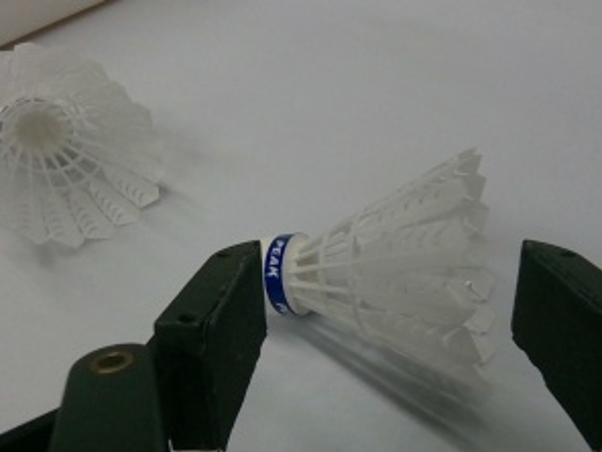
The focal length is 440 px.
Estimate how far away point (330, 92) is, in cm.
23.1
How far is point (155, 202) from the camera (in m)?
0.187
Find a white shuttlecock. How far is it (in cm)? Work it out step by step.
Pixel: (62, 147)
Edge pixels: (59, 47), (59, 241)
Size in the image = 241 - 47 = 194 px
True size ≈ 7.7 cm
Depth = focal length · true size / size in the image = 440 · 7.7 / 194 = 17.5 cm
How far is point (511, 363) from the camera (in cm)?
13.2
